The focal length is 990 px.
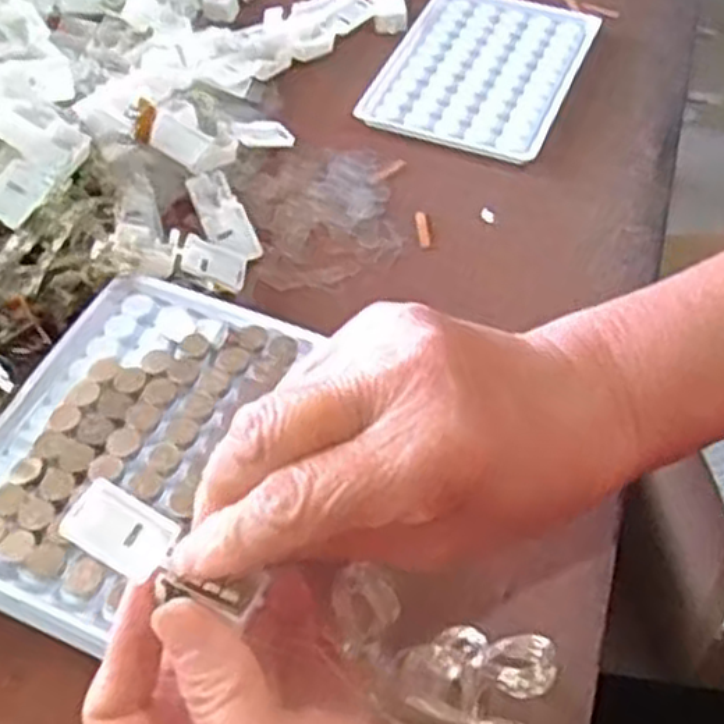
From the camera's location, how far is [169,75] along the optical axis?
496mm

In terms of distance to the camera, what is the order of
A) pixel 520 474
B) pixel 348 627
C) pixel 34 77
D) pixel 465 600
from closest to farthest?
pixel 520 474 → pixel 348 627 → pixel 465 600 → pixel 34 77

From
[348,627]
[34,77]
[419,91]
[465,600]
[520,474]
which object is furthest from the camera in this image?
[419,91]

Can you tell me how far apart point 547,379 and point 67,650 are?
6.95 inches

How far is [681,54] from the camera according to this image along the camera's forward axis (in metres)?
0.525

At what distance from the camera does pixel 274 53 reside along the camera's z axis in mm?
517

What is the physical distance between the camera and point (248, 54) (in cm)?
51.1

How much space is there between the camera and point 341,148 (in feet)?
1.580

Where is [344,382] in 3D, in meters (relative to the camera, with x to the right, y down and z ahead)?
(-0.004, 0.005, 0.250)

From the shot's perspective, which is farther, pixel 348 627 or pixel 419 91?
pixel 419 91

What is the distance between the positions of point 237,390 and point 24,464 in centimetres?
7.6

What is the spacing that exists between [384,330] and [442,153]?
0.779ft

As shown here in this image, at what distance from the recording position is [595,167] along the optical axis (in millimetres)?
471

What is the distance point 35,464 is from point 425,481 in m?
0.158

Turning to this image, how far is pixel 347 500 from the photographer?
24.2 centimetres

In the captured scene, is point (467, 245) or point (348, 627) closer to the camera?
point (348, 627)

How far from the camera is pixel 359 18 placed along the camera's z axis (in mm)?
537

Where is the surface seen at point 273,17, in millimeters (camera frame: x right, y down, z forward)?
(-49, -191, 538)

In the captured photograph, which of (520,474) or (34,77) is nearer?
(520,474)

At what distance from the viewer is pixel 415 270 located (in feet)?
1.421

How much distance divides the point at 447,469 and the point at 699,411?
97 mm

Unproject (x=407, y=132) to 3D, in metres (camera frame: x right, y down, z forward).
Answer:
(0.023, -0.115, 0.488)

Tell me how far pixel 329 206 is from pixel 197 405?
141mm
